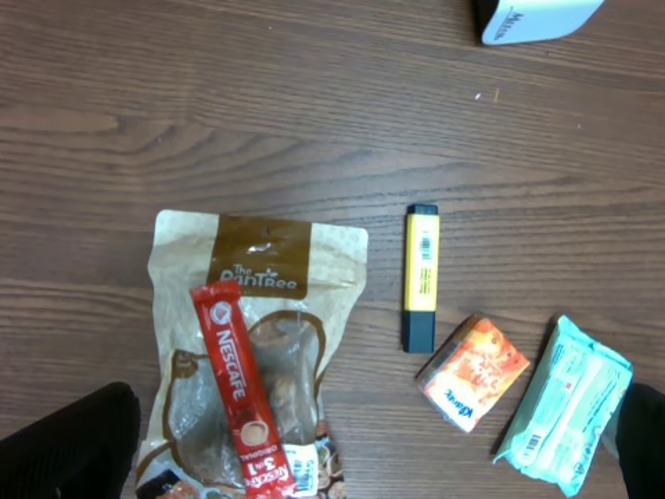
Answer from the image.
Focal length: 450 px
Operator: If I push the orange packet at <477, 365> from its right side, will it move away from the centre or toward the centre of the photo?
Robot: Toward the centre
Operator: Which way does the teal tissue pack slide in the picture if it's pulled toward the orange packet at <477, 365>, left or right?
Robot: Left
